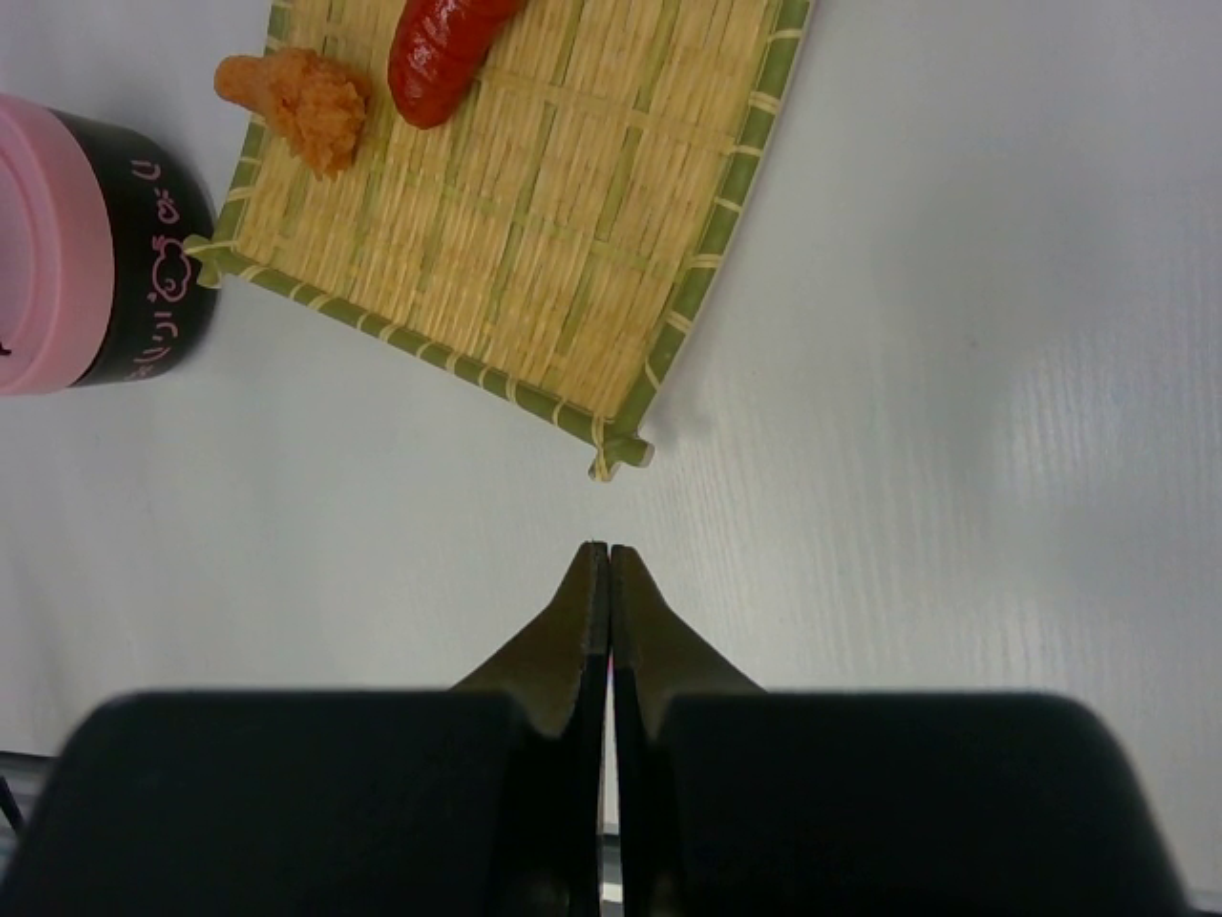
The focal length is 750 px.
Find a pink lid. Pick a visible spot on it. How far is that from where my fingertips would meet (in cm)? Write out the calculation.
Where the fingertips would meet: pixel (609, 564), depth ~ 14.9 cm
Pink lid: pixel (58, 253), depth ~ 28.0 cm
Ahead = object depth - fingertip depth = 28.0 - 14.9 = 13.1 cm
Right of the fingertips ~ -21.1 cm
Down from the fingertips ~ -10.0 cm
Distance = sqrt(ahead**2 + right**2 + down**2) = sqrt(13.1**2 + (-21.1)**2 + (-10.0)**2) = 26.8 cm
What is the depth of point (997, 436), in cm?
22.0
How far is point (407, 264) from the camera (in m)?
0.292
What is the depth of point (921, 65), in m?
0.211
